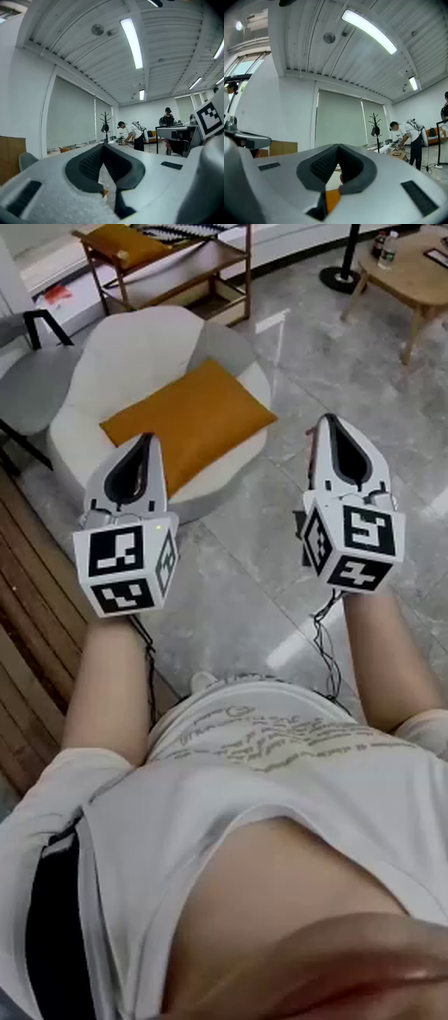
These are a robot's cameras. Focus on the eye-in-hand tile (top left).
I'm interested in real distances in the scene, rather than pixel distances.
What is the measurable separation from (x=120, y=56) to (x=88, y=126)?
91.32 inches

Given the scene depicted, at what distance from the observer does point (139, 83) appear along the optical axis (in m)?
2.734

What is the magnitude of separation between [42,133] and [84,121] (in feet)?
4.230

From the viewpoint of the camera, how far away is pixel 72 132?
4.979 ft

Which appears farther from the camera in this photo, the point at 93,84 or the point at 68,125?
the point at 93,84

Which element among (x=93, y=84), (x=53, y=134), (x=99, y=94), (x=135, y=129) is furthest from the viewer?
(x=99, y=94)

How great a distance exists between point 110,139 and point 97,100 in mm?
2195

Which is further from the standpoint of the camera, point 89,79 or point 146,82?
point 146,82

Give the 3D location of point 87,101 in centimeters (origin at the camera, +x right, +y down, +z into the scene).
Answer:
(-89.2, -38.0, 227.1)

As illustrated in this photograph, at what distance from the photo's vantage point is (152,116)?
409.3 centimetres

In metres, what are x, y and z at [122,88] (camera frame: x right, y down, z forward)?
(0.530, -1.119, 3.096)

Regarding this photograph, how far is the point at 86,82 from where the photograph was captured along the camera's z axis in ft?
6.527

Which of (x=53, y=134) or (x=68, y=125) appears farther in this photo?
(x=68, y=125)

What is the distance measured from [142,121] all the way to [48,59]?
16.834ft

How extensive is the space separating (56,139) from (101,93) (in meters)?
2.411

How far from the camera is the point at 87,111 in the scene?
7.172 ft

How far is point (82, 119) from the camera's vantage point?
1905 millimetres

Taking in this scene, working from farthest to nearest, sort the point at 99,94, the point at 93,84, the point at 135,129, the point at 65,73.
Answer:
1. the point at 99,94
2. the point at 93,84
3. the point at 135,129
4. the point at 65,73

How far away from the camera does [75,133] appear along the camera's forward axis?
1583 mm

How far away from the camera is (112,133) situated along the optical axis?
382.0cm

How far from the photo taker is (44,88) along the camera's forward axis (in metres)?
0.850

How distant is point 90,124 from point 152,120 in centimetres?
385.4

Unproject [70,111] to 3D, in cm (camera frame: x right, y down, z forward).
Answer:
(-111.0, -1.9, 156.8)
